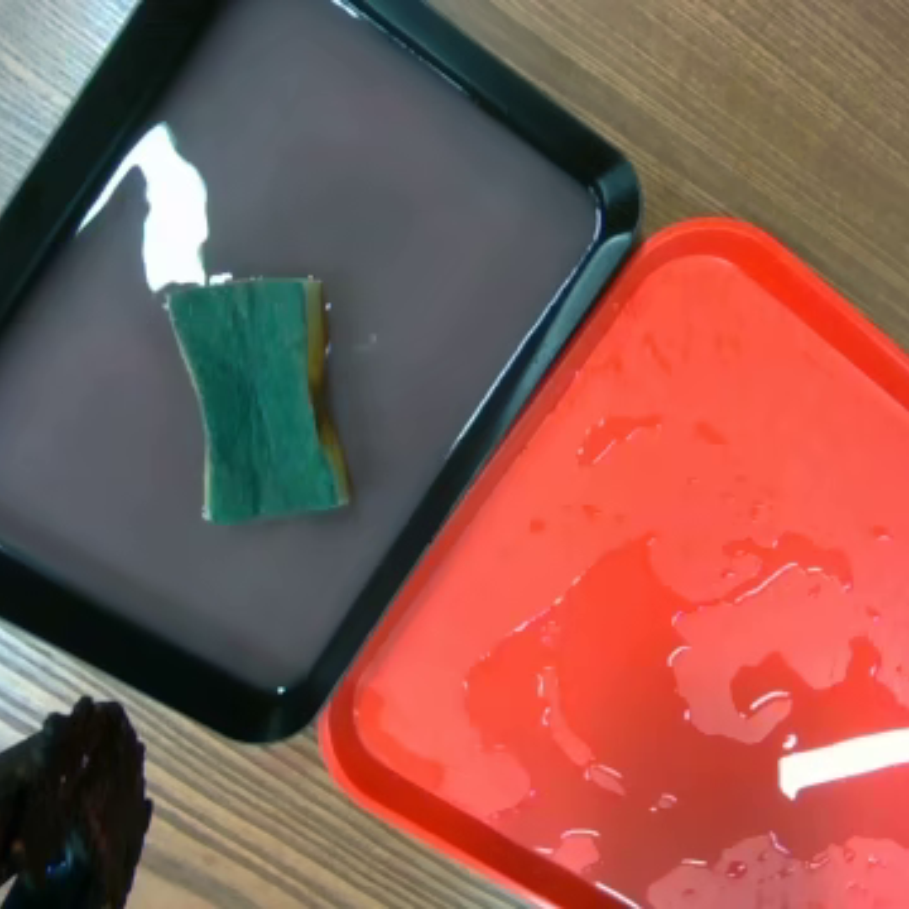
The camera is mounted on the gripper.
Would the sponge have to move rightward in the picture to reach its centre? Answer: Yes
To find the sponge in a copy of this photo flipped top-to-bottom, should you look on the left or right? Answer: Left
